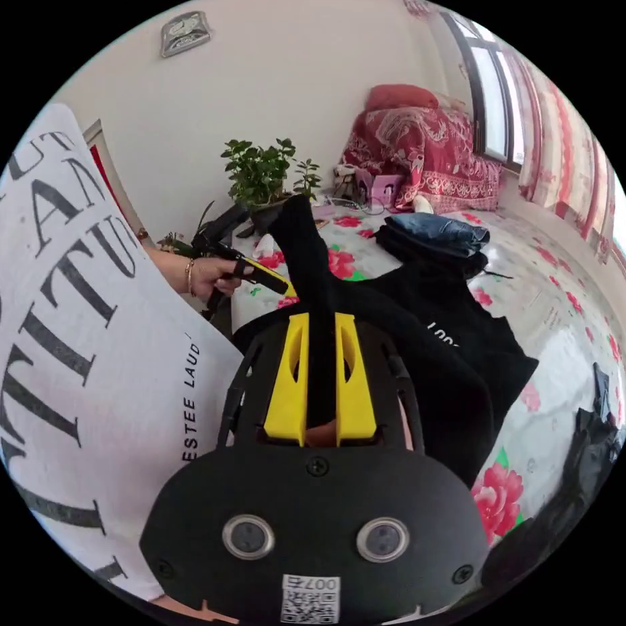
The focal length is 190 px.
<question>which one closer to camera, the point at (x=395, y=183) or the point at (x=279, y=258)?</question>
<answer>point at (x=279, y=258)</answer>
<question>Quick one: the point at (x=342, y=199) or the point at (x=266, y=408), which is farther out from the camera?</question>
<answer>point at (x=342, y=199)</answer>
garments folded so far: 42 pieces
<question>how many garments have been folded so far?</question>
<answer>42 pieces</answer>
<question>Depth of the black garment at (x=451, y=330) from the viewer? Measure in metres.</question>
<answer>0.404</answer>
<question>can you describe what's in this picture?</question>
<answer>a fisheye view of a gripper with yellow jaws holding dark fabric over a floral-covered surface, with a person in a printed white shirt on the left and leafy plants, a red patterned cloth and a curtained window behind.</answer>
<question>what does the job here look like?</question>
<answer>it looks like clothes are being folded or sorted using hand-held grippers.</answer>
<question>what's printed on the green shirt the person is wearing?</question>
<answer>the shirt is actually white, with big dark lettering and smaller text that looks like "estee laud".</answer>
